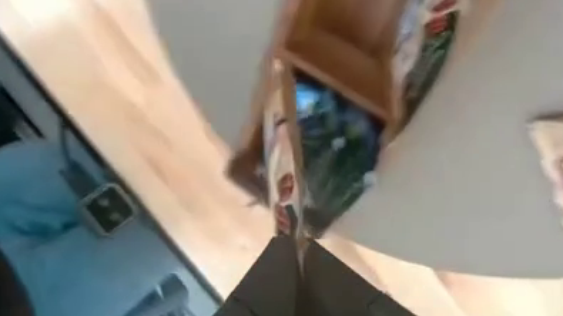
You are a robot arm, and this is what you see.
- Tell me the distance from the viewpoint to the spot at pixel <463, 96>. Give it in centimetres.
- 24.4 cm
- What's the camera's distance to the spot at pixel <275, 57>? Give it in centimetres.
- 23.4 cm
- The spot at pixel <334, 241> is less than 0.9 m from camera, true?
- Yes
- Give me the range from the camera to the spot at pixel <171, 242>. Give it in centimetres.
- 47.9 cm
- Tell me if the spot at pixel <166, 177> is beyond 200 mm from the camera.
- Yes
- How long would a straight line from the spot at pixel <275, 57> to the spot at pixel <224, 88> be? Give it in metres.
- 0.102 m
